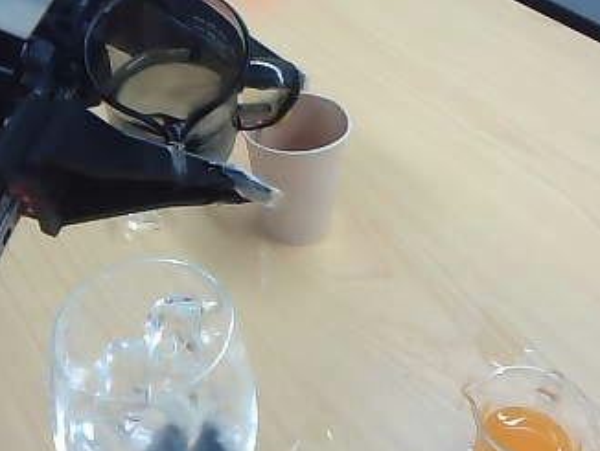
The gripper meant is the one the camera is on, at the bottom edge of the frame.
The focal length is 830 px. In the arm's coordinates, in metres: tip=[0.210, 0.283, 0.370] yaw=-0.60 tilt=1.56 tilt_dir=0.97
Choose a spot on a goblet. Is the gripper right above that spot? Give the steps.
Goblet: pixel (155, 374)
Where the gripper would land: below the picture
Gap right in the picture ≈ -0.035 m
Gap up in the picture ≈ 0.150 m
Picture right, in the arm's axes = (cos(yaw), sin(yaw)) = (cos(-0.60), sin(-0.60)) = (0.825, -0.565)
Picture up, in the arm's axes = (-sin(yaw), cos(yaw)) = (0.565, 0.825)
Move = gap right × picture right + gap up × picture up = -0.035 × (0.825, -0.565) + 0.150 × (0.565, 0.825) = (0.056, 0.144) m
New position = tip + move = (0.210, 0.283) + (0.056, 0.144) = (0.266, 0.427) m
Distance to move = √(0.056² + 0.144²) = 0.155 m
Lined up (within 0.02 m)? 0.155 ≥ 0.02, so no
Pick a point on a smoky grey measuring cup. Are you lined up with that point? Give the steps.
Smoky grey measuring cup: pixel (172, 43)
Where the gripper would land: below the picture
Gap right in the picture ≈ -0.031 m
Gap up in the picture ≈ 0.212 m
Picture right, in the arm's axes = (cos(yaw), sin(yaw)) = (cos(-0.60), sin(-0.60)) = (0.825, -0.565)
Picture up, in the arm's axes = (-sin(yaw), cos(yaw)) = (0.565, 0.825)
Move = gap right × picture right + gap up × picture up = -0.031 × (0.825, -0.565) + 0.212 × (0.565, 0.825) = (0.094, 0.192) m
New position = tip + move = (0.210, 0.283) + (0.094, 0.192) = (0.304, 0.475) m
Distance to move = √(0.094² + 0.192²) = 0.214 m
Lined up (within 0.02 m)? 0.214 ≥ 0.02, so no
